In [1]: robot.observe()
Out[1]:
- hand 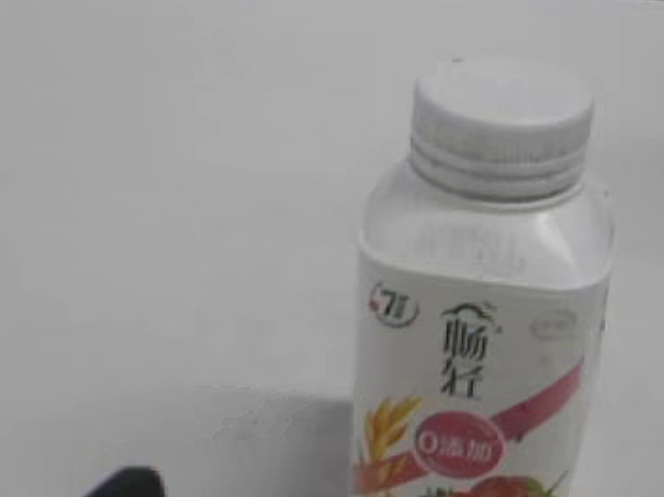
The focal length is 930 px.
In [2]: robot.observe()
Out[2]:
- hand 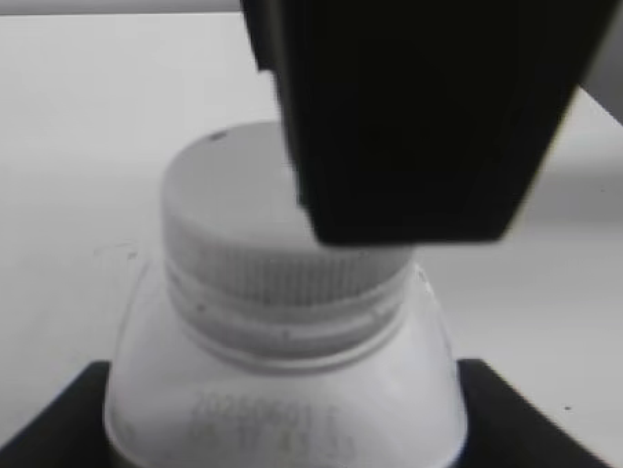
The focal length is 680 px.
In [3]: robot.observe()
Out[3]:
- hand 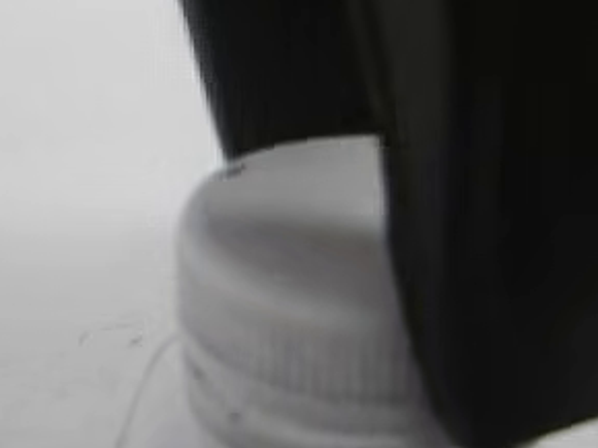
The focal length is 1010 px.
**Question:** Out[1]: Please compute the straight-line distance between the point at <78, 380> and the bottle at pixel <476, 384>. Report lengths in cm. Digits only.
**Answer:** 15.3

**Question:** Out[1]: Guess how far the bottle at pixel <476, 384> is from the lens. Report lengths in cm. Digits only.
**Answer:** 20.5

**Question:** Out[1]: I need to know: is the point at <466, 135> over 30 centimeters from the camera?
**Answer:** nope

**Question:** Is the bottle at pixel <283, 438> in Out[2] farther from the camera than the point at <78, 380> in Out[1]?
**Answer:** nope

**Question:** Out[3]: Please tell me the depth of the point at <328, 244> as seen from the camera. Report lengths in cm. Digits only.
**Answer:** 9.6

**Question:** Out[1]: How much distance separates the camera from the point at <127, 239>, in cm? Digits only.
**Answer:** 38.1

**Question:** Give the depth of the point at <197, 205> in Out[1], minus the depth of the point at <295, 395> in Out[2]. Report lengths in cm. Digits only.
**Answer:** 30.7

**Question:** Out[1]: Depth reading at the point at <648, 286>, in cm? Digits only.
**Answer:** 35.0

